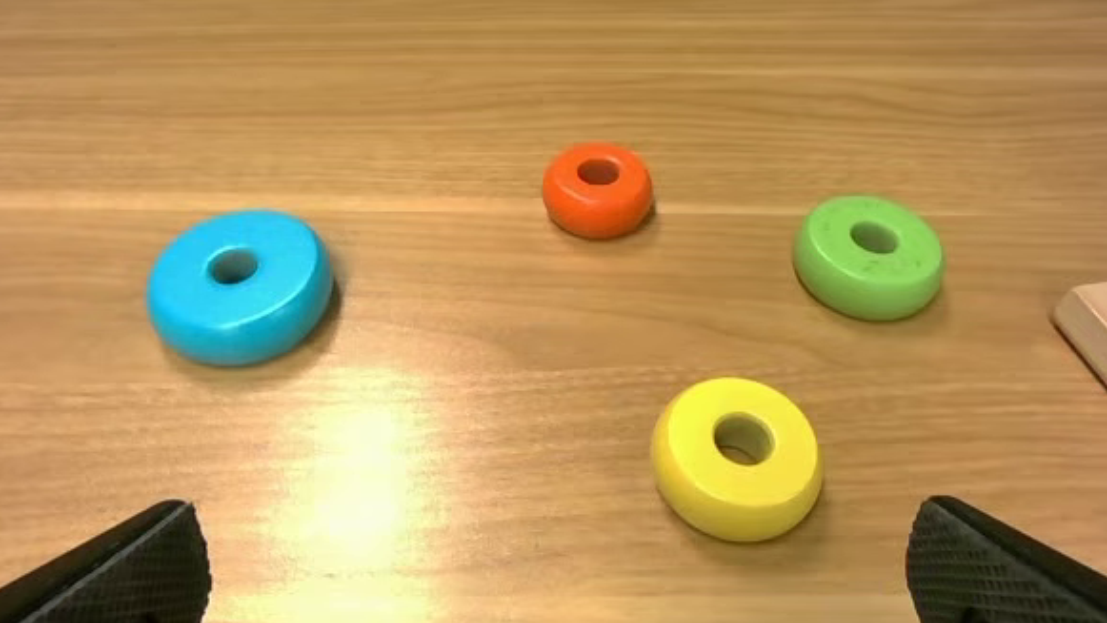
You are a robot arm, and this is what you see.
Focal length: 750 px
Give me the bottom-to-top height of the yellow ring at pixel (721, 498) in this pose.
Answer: 2.0 cm
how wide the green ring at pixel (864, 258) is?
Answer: 5.1 cm
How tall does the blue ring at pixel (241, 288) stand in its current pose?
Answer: 2.2 cm
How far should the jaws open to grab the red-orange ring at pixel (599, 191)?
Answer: 4.2 cm
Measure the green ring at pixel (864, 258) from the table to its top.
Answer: 2.0 cm
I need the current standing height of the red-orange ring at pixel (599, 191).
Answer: 2.0 cm
